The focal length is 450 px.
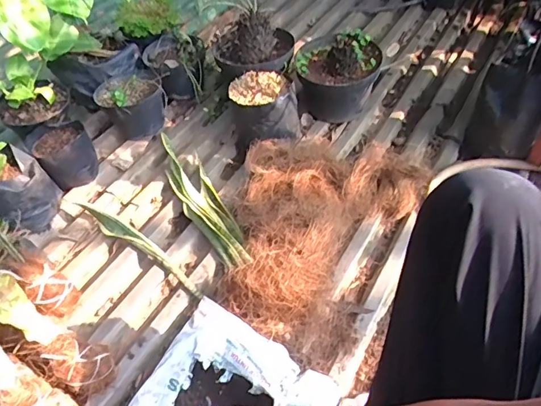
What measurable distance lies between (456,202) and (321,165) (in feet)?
1.72

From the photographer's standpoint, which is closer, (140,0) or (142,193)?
(142,193)

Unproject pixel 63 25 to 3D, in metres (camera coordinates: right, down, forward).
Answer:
(-0.488, -0.418, 1.058)

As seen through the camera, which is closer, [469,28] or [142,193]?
[142,193]

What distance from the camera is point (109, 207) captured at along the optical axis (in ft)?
3.42

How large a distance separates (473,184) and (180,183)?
75.1cm

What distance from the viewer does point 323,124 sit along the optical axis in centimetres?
113.2

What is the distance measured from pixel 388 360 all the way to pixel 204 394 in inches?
14.32

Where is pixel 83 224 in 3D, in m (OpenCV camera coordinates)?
(-0.418, 0.048, 1.004)

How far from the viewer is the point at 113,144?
3.866ft

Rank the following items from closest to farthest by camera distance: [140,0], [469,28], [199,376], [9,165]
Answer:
[199,376]
[9,165]
[140,0]
[469,28]

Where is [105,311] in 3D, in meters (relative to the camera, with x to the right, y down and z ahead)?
(-0.323, 0.214, 0.883)

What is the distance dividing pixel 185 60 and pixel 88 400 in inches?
33.01

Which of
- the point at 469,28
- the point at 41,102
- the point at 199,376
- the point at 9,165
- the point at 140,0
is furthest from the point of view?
the point at 469,28

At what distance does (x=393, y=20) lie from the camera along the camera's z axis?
1.49 meters

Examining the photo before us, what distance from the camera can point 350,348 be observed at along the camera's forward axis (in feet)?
2.56

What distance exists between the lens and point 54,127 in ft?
3.48

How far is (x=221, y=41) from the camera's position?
122.5 cm

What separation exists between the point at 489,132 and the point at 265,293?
0.59m

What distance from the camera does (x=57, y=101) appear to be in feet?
3.63

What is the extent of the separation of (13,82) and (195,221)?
53.4 cm

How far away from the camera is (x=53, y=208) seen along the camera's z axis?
1.01 m

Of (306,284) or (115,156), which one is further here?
(115,156)
